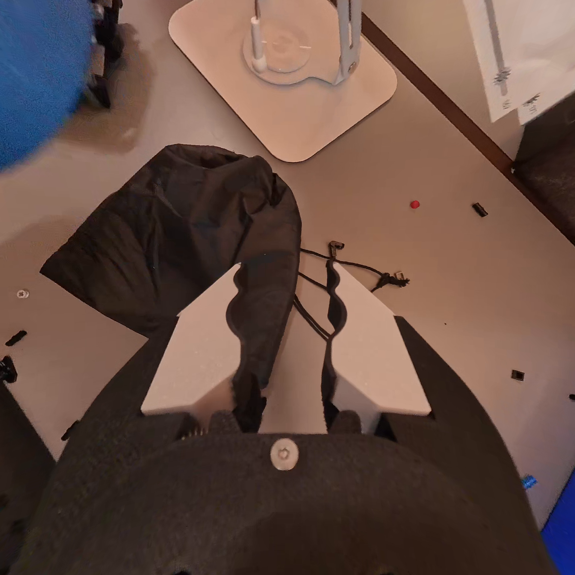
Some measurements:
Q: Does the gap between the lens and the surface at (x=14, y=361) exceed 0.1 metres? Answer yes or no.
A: Yes
